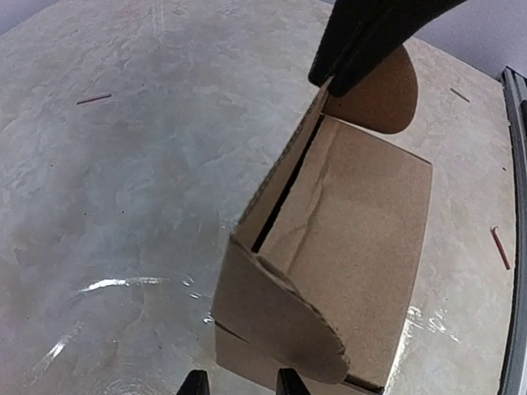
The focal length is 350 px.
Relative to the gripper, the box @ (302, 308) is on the right.
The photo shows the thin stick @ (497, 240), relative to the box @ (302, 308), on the right.
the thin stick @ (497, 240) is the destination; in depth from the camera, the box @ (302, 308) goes farther
